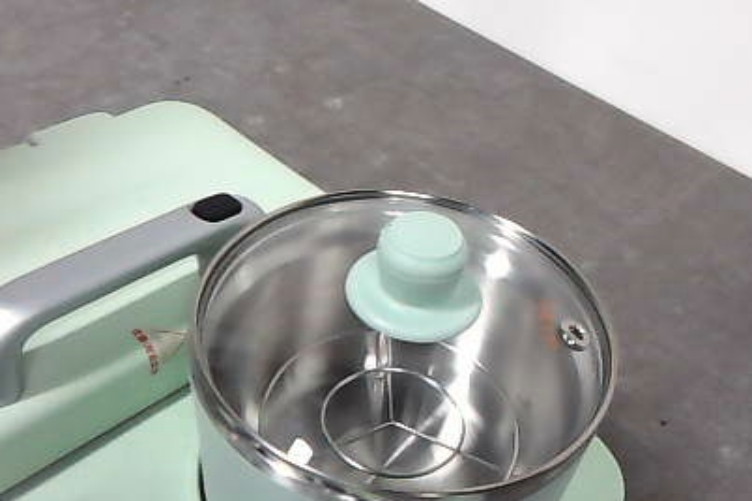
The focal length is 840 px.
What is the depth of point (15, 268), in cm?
38.0
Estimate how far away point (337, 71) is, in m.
0.72
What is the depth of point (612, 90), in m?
0.76
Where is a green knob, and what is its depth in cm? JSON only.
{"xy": [408, 288], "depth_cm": 28.4}
